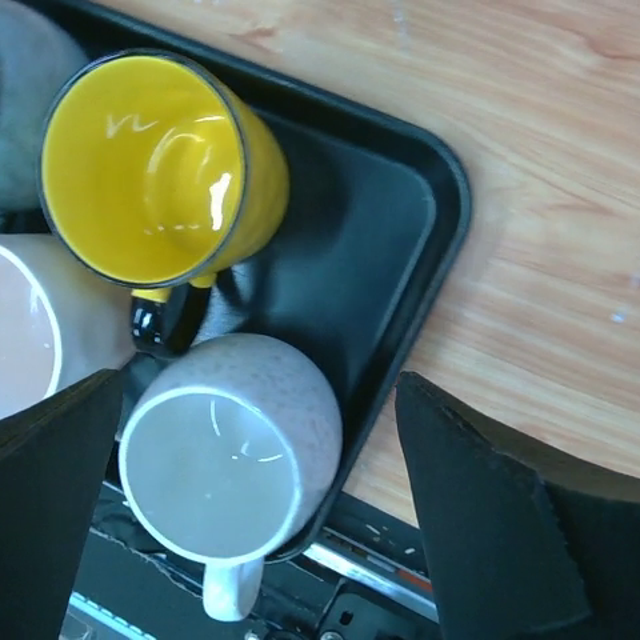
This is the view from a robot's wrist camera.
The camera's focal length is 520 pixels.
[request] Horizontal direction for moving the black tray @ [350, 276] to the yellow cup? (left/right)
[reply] left
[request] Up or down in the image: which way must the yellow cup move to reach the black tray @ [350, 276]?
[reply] down
